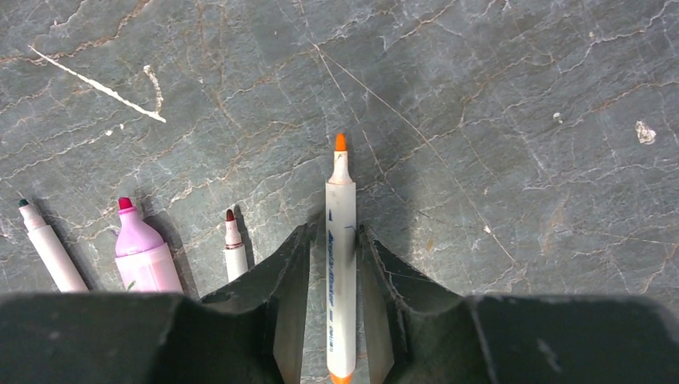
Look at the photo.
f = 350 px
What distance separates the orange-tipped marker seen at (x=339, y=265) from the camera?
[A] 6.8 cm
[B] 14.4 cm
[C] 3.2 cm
B
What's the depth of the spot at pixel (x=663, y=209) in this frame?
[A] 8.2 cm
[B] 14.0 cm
B
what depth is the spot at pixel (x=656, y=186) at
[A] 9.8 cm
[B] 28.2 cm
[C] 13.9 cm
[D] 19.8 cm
C
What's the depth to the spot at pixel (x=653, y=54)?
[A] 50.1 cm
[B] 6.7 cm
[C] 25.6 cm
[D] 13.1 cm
D
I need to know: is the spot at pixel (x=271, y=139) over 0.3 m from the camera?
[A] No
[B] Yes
A
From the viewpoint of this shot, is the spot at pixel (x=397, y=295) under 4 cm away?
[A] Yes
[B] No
B
